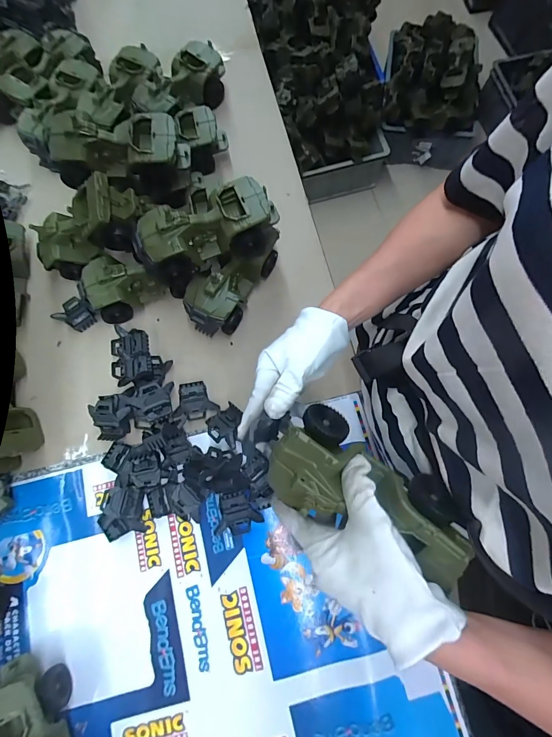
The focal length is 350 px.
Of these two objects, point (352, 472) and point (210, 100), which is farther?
point (210, 100)

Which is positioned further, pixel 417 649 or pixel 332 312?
pixel 332 312

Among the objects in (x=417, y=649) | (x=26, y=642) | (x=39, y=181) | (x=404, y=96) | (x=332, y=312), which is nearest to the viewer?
(x=417, y=649)

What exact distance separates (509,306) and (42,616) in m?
0.639

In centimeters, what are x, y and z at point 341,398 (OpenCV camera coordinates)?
(9.9, 4.5, 52.6)

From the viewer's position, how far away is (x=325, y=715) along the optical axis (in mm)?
434

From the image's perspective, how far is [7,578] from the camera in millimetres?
474

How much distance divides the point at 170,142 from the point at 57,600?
0.652 metres

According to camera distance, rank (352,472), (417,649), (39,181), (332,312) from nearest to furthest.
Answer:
(417,649) → (352,472) → (332,312) → (39,181)

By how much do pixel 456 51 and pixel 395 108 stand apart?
0.241 metres

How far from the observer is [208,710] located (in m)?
0.435

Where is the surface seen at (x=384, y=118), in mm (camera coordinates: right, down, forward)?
(385, -884, 1230)

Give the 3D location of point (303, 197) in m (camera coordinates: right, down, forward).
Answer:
(0.048, -0.300, 0.608)

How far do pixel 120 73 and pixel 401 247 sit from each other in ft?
2.012

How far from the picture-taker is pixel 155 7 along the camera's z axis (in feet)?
2.533

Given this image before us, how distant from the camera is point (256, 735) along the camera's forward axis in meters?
0.430

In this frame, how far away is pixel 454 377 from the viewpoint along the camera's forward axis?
25.4 centimetres

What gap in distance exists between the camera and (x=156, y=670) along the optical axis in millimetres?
448

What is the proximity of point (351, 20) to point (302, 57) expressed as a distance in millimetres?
354

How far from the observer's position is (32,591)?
0.475m

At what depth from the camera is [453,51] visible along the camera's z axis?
1166 millimetres

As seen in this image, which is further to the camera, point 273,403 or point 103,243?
point 103,243

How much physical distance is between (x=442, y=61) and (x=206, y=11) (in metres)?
0.859
